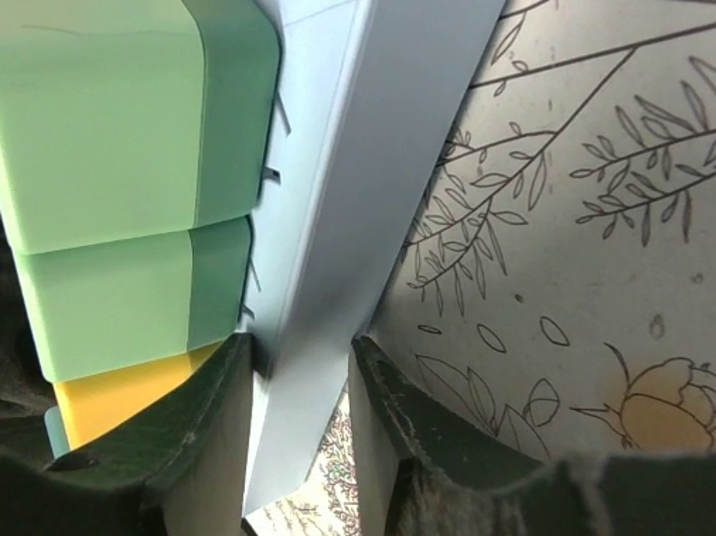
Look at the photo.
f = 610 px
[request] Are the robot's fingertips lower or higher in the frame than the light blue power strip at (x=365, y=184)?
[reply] lower
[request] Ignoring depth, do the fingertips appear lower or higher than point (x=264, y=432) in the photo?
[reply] higher
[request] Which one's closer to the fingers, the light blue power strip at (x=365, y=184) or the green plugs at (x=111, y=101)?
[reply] the light blue power strip
